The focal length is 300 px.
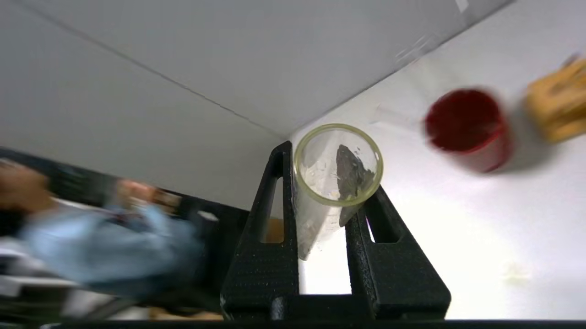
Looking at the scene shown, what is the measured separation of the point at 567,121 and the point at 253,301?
0.407 meters

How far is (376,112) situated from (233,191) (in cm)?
56.5

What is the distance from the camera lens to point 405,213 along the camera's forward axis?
42.8cm

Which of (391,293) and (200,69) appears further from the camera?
(200,69)

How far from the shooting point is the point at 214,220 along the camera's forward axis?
1276 millimetres

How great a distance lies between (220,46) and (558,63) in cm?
44.5

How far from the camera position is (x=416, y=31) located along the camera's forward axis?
1.480ft

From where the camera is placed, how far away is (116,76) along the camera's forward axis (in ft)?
1.593

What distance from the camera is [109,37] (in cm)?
42.1

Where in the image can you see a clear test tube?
(336, 165)

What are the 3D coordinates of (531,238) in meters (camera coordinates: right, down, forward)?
(0.264, 0.084, 0.320)

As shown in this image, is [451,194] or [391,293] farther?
[451,194]

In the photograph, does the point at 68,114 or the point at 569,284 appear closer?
the point at 569,284

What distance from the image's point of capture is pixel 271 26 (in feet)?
1.403

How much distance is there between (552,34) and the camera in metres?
0.367

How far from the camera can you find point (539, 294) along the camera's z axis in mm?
302

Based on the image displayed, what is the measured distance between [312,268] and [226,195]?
0.523 m

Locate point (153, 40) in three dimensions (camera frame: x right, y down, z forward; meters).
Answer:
(-0.201, -0.180, 0.432)
